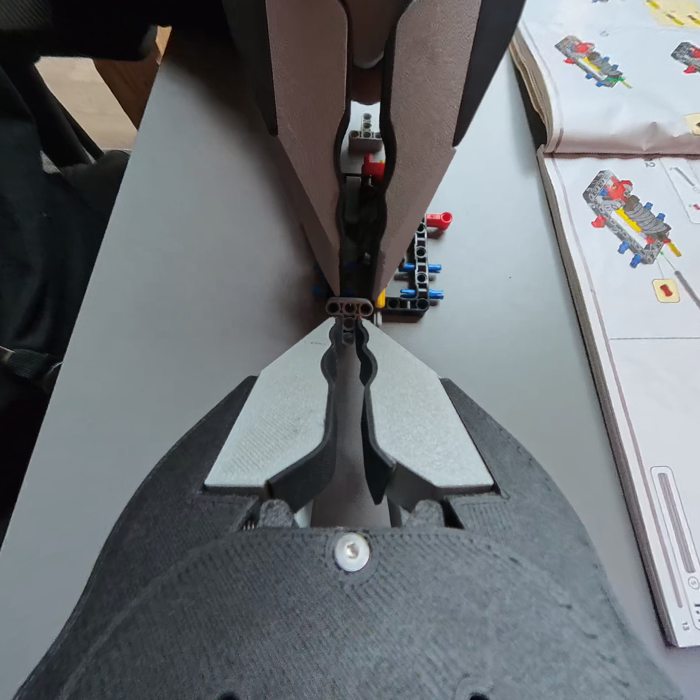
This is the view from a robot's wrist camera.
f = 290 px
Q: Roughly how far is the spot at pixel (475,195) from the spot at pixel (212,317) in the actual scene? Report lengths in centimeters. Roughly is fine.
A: 18
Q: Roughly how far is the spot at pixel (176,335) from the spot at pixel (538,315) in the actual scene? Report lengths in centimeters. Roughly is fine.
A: 20
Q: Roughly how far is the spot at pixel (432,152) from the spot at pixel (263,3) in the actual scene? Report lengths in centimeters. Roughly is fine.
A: 7
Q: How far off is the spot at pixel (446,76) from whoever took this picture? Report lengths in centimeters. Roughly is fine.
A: 10
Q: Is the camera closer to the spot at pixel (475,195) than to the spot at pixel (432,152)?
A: no
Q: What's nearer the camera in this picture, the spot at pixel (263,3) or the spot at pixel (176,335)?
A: spot at pixel (263,3)
